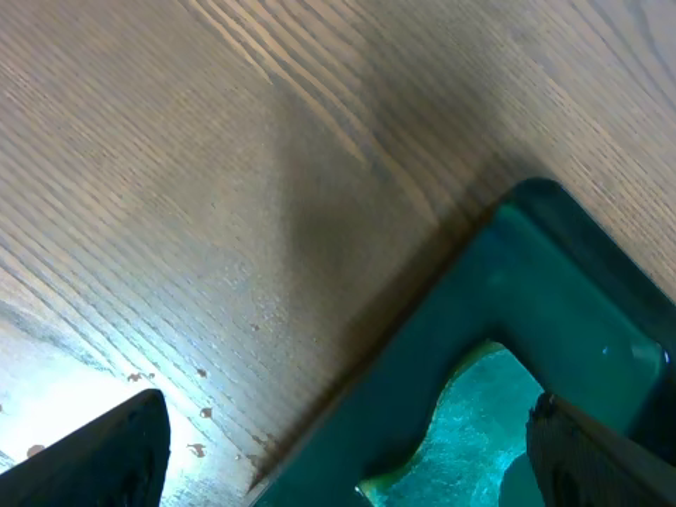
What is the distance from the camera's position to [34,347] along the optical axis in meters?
0.24

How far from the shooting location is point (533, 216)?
0.29m

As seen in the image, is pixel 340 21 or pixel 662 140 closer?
pixel 340 21

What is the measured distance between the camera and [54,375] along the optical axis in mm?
238

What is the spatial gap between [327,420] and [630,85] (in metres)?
0.32

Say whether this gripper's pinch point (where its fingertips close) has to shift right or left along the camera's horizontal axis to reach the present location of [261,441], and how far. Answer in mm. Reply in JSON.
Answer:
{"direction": "left", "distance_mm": 44}

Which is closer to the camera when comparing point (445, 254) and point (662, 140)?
point (445, 254)

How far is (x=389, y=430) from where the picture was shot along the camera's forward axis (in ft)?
0.87

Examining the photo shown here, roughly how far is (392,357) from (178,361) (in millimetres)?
121

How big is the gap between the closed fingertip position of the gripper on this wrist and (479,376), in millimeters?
179

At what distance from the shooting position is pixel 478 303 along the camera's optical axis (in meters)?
0.29

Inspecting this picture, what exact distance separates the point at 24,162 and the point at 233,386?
0.16 m

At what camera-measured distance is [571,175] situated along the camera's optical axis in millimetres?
312

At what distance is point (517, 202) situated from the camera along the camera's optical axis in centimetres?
28.4

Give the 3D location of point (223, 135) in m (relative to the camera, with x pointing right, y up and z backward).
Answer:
(-0.066, 0.068, -0.266)

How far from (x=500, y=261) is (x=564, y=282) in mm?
48

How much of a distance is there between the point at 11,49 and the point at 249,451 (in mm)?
252

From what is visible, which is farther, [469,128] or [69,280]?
[469,128]

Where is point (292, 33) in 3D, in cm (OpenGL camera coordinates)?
(-2.8, 13.5, -28.0)

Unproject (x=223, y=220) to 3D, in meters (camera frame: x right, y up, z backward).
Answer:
(-0.065, 0.019, -0.262)

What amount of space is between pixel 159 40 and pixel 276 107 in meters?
0.07

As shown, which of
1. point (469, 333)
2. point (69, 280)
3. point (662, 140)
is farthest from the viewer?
point (662, 140)

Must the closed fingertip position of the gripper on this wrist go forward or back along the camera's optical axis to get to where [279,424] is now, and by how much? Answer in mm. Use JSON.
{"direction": "forward", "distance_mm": 163}

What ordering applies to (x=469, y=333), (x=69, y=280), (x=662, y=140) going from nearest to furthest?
(x=69, y=280)
(x=469, y=333)
(x=662, y=140)

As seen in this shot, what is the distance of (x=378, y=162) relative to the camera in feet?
0.93

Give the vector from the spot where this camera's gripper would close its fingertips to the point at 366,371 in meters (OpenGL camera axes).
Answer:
(0.015, -0.035, -0.171)

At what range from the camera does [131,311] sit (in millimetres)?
248
